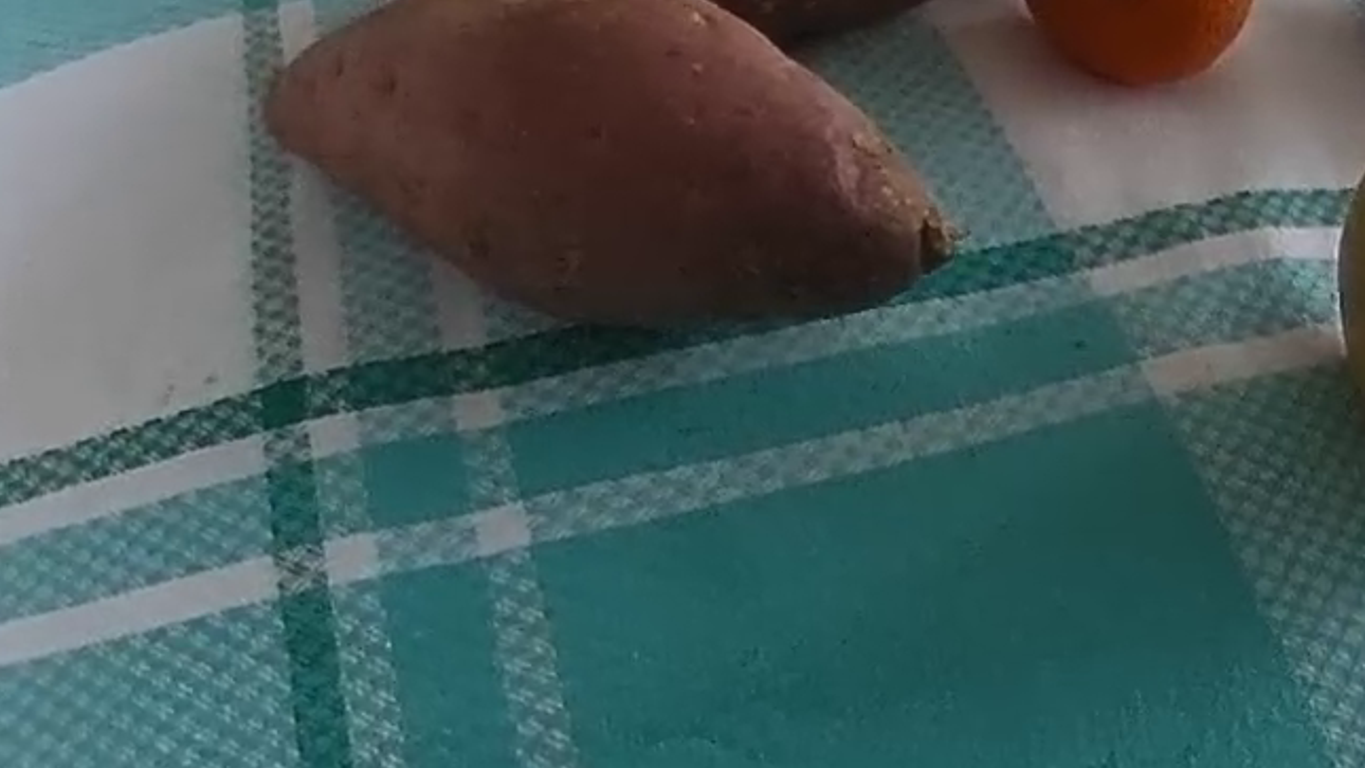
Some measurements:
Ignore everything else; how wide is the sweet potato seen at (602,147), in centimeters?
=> 3.8 cm
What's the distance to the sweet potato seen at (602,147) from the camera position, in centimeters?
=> 12.7 cm
